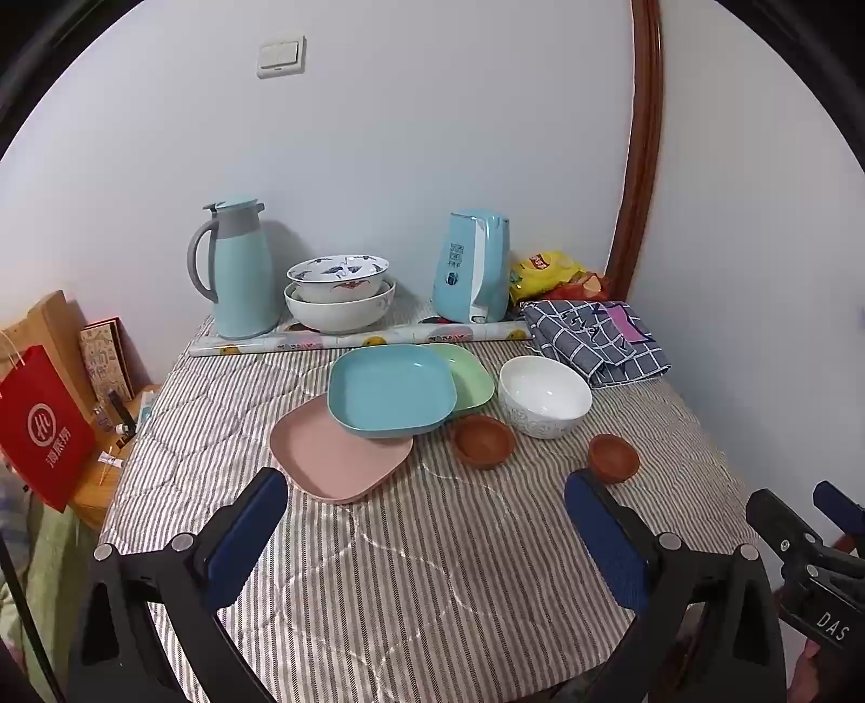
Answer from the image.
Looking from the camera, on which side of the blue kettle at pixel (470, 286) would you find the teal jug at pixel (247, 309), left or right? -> left
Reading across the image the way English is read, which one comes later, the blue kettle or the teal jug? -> the blue kettle
